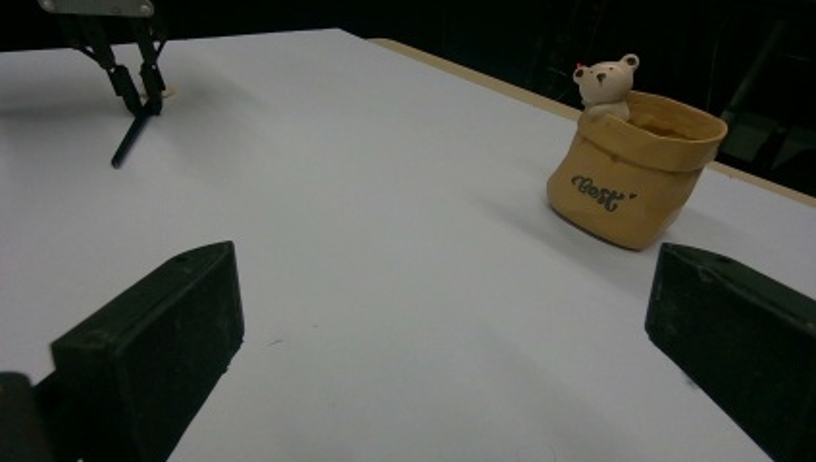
Q: Which way should the gripper drift, left or right, to bump into the tan bear pot seen at x=622, y=181?
A: Right
Q: Suppose the picture is rotated 270 degrees clockwise. Is the tan bear pot seen at x=622, y=181 then in the top or bottom half?
A: Top
